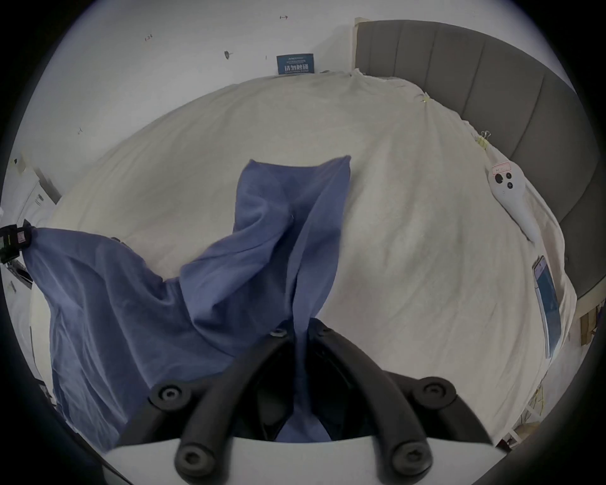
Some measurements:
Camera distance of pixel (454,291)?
13.2cm
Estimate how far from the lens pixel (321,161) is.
21.2cm
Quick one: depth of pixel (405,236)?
16.0cm
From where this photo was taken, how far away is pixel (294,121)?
27.1cm
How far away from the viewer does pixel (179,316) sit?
13.4cm
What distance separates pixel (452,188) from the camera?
18.6cm
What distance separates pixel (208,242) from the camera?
17.0cm
